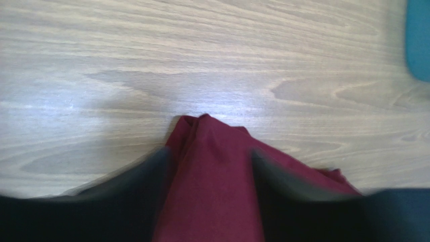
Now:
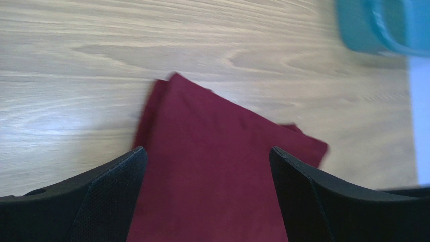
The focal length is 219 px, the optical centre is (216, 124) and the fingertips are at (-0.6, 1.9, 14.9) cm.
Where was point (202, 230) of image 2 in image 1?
out of view
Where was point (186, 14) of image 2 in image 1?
[225, 33]
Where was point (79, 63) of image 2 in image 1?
[92, 92]
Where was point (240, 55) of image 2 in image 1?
[284, 85]
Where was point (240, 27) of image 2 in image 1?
[288, 49]
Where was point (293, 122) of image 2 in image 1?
[335, 166]
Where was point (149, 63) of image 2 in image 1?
[176, 93]
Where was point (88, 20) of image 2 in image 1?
[108, 40]
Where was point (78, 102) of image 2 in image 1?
[87, 140]
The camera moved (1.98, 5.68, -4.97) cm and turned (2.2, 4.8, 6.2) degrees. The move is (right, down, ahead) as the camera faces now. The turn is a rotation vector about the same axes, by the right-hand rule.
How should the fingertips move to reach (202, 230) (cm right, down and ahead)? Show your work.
In image 1: out of view, so can't triangulate
Estimated depth ≈ 28.1 cm
Right of the camera = (x - centre x) * depth / focal length = (202 - 216) * 28.1 / 219 = -1.8 cm
Down from the camera = (y - centre y) * depth / focal length = (230 - 124) * 28.1 / 219 = 13.6 cm
Offset = (right, down, depth) - fingertips = (-1.8, 13.6, 28.1) - (-0.6, 1.9, 14.9) = (-1.2, 11.7, 13.2) cm
Would the fingertips close on that exact spot? no
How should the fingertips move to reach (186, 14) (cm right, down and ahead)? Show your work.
In image 1: (225, 33)
Lens distortion: small
Without the rotation = (225, 33) rotated by (-2.2, -4.8, -6.2) degrees = (197, 43)
Parallax in y = 43 - 14 = 29 px
Pixels from centre = 43 - 124 = -81 px
Depth = (focal length * move down - pixels from centre * move ahead) / parallax = (219 * 5.68 - (-81) * (-4.97)) / 29 = (1243.92 - 402.57) / 29 = 841.35 / 29 = 29.0 cm
Right of the camera = (x - centre x) * depth / focal length = (186 - 216) * 29.0 / 219 = -4.0 cm
Down from the camera = (y - centre y) * depth / focal length = (14 - 124) * 29.0 / 219 = -14.6 cm
Offset = (right, down, depth) - fingertips = (-4.0, -14.6, 29.0) - (-0.6, 1.9, 14.9) = (-3.4, -16.5, 14.1) cm
Would the fingertips close on that exact spot? no
